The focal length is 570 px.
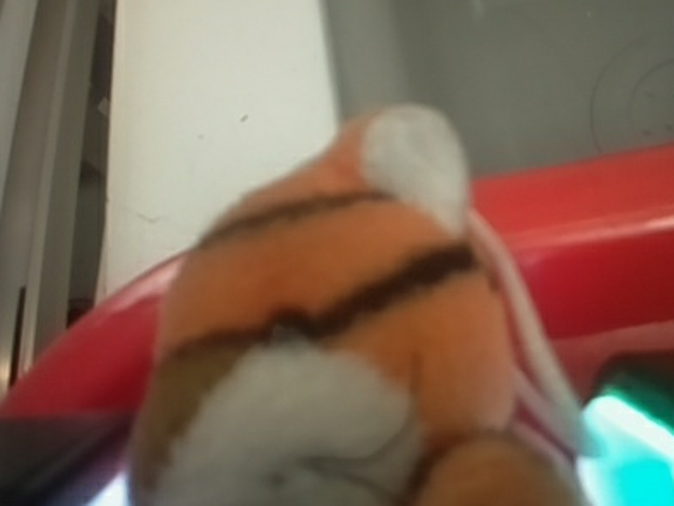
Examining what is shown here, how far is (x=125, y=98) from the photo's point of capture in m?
0.105

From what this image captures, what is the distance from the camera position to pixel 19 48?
0.107m

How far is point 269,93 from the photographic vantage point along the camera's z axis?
0.098 metres

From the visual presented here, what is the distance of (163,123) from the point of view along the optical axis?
0.328ft

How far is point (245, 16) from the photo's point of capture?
0.105 metres

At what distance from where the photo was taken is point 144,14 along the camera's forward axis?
11.0cm
